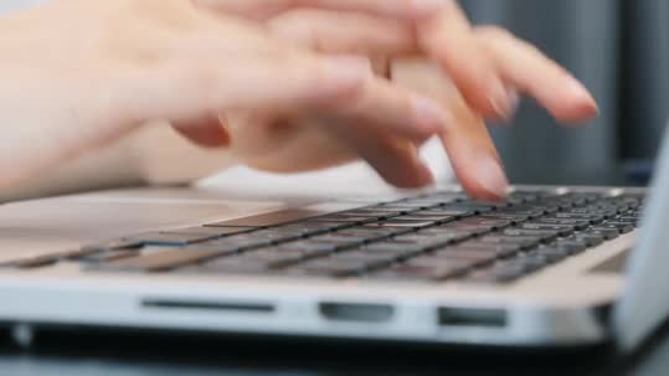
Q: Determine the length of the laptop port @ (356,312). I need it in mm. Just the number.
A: 15
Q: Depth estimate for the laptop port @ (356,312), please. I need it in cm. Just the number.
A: 32.8
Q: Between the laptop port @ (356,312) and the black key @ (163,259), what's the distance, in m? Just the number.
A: 0.057
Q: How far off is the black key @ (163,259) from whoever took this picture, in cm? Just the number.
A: 36.4
